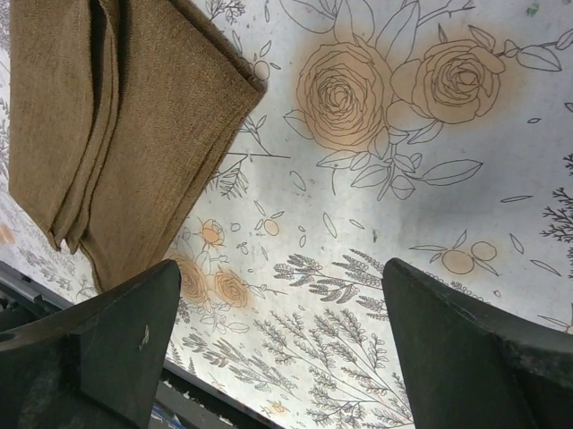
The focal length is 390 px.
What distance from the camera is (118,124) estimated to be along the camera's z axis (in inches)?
8.84

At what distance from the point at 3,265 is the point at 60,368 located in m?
0.598

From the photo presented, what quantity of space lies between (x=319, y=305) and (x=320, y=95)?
0.107 metres

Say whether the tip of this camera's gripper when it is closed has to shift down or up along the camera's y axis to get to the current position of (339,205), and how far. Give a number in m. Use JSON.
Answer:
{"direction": "up", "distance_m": 0.024}

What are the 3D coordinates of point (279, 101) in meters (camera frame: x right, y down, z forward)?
(-0.003, -0.048, 0.164)

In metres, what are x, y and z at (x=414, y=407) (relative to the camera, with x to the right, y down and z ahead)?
(0.038, 0.058, 0.114)

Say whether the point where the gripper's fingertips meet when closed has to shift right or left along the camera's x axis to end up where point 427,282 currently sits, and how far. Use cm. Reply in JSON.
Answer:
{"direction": "right", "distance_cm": 4.3}

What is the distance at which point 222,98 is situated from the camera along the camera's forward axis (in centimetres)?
17.4

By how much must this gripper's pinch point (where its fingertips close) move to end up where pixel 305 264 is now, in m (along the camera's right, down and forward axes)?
(0.012, 0.005, 0.046)

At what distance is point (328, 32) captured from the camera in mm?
141

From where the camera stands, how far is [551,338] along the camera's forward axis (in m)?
0.072

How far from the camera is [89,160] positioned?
0.248 m

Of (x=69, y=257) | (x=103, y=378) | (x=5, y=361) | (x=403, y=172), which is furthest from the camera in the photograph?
(x=69, y=257)

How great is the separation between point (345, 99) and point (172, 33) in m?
0.087

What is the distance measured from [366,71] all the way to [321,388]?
18.2 centimetres

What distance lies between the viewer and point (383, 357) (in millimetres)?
192

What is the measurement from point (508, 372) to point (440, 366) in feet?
0.100

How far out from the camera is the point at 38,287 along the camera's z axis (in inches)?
19.27

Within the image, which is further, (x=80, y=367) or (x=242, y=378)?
(x=242, y=378)

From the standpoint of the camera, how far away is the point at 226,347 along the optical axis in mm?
274

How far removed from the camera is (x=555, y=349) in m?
0.061

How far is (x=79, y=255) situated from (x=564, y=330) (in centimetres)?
36.3

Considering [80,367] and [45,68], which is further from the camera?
[45,68]

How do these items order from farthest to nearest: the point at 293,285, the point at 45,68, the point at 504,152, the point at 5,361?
the point at 45,68 → the point at 293,285 → the point at 504,152 → the point at 5,361

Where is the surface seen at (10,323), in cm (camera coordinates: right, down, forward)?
(-35.4, 14.1, 48.7)

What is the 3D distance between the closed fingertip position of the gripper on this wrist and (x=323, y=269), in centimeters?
4.6

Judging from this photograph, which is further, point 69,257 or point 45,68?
point 69,257
